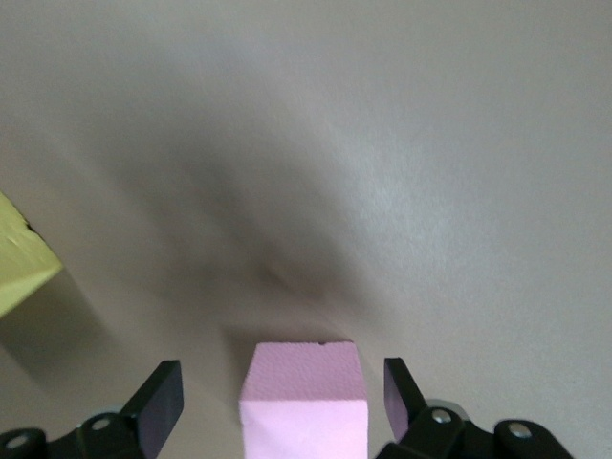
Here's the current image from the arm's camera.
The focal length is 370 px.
For a straight-on approach to the yellow block, shift the end effector 5.6 in left and 1.5 in up.
The off-center distance of the small matte pink foam cube from the gripper centerline is 0.3 in right.
